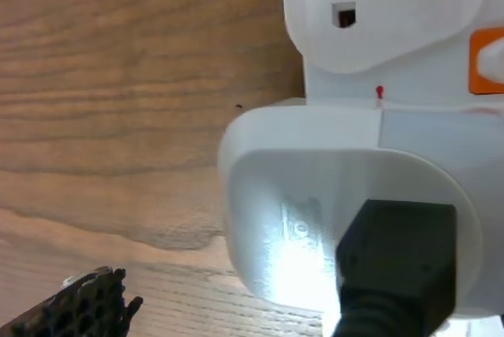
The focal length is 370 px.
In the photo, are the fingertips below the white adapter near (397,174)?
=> yes
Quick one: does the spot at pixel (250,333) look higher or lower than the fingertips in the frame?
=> lower
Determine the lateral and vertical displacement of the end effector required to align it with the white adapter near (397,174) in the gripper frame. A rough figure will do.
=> 2cm right, 4cm up
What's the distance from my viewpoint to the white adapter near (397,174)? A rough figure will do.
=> 7cm
